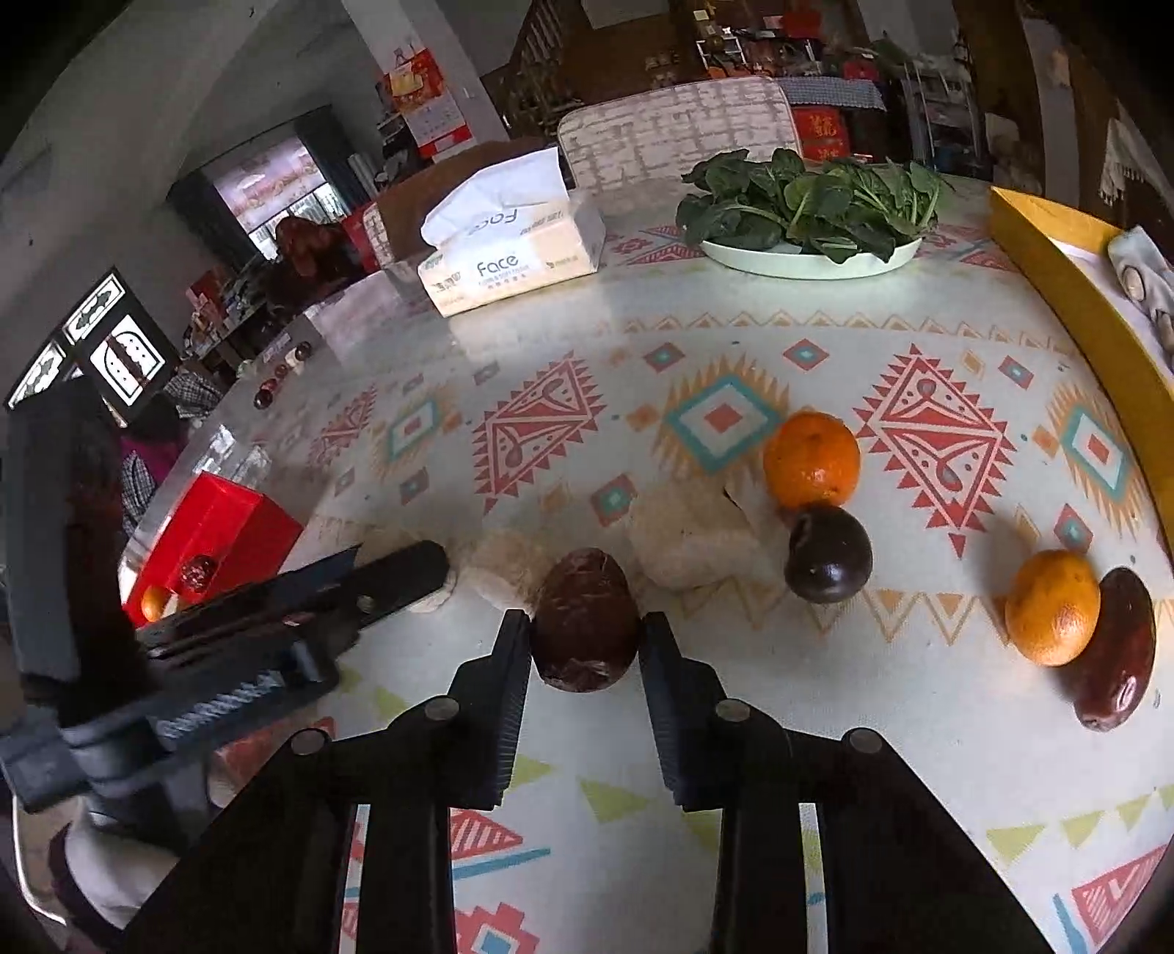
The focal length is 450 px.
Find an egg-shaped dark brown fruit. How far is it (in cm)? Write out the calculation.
Position in the image: (584, 620)
Endpoints: (532, 620), (640, 620)
Size in pixels = 640 - 532 = 108 px
Actual size: about 2.9 cm
Depth = focal length * actual size / size in pixels = 450 * 2.9 / 108 = 12.1 cm
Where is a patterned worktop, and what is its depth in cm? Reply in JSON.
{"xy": [918, 734], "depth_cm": 8.3}
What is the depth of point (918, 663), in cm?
9.5
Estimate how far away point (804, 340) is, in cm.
18.5
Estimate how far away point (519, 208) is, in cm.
28.8
